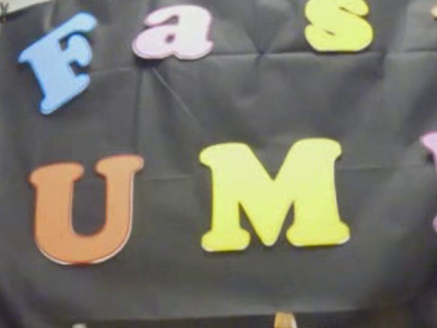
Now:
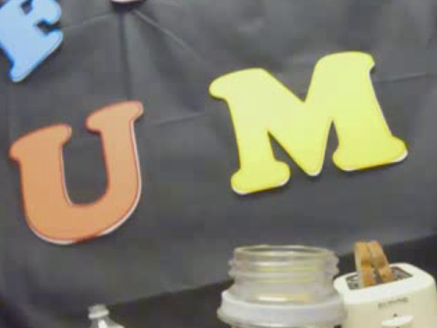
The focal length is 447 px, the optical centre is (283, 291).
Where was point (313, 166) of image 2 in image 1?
[269, 238]
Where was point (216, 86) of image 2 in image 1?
[205, 154]
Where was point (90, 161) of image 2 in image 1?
[94, 200]
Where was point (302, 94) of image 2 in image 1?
[273, 173]
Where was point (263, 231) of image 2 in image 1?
[221, 283]
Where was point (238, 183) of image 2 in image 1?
[207, 242]
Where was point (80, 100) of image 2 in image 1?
[95, 143]
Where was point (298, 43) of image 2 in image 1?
[281, 123]
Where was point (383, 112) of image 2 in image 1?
[337, 199]
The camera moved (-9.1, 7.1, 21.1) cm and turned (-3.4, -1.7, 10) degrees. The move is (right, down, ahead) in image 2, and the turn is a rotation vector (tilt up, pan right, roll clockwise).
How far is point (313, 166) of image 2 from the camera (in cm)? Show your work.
Same point in image 1: (269, 238)
Lens distortion: too large to triangulate
Estimated depth ~ 81.7 cm
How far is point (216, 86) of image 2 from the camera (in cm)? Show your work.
Same point in image 1: (205, 154)
Lens distortion: too large to triangulate
Estimated depth ~ 81.4 cm
